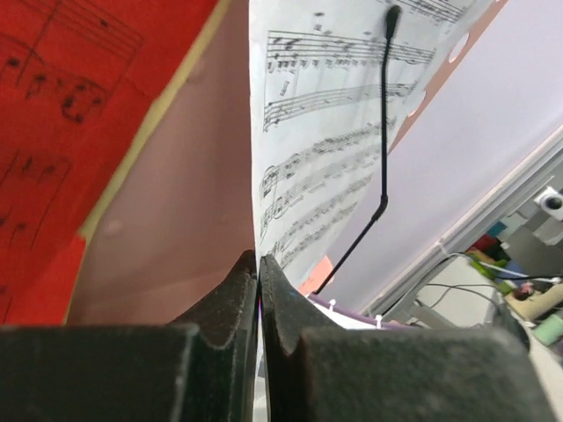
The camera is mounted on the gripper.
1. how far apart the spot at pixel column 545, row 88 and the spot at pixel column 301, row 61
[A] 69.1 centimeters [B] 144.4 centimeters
[A]
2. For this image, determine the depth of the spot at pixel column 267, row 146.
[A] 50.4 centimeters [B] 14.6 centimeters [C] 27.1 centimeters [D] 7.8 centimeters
[B]
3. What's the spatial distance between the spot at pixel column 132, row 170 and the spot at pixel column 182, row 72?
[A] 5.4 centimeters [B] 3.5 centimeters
[B]
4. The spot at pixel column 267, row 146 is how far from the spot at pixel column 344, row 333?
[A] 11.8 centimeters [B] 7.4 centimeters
[A]
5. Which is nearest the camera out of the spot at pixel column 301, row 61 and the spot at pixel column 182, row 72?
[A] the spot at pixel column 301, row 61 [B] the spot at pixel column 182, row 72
[B]
